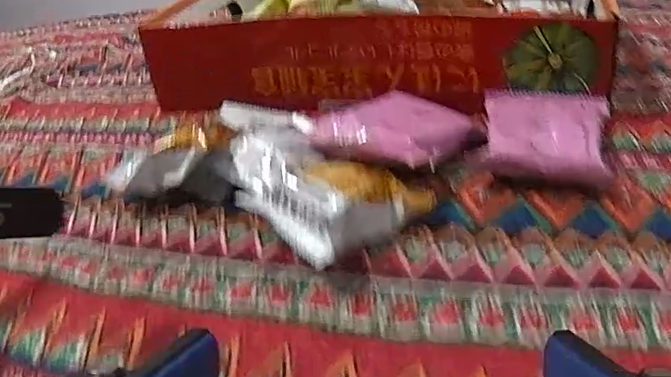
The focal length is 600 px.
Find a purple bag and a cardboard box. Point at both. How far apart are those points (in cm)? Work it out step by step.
Purple bag: at (406, 130), depth ≈ 30.1 cm
Cardboard box: at (285, 61), depth ≈ 37.1 cm
Offset across the image ≈ 9.1 cm
Depth offset = 37.1 - 30.1 = 7.0 cm
Total distance = sqrt(offset across the image^2 + depth offset^2) = sqrt(9.1^2 + 7.0^2) = 11.5 cm
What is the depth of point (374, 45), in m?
0.35
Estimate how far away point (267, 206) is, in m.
0.26
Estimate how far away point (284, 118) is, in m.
0.35
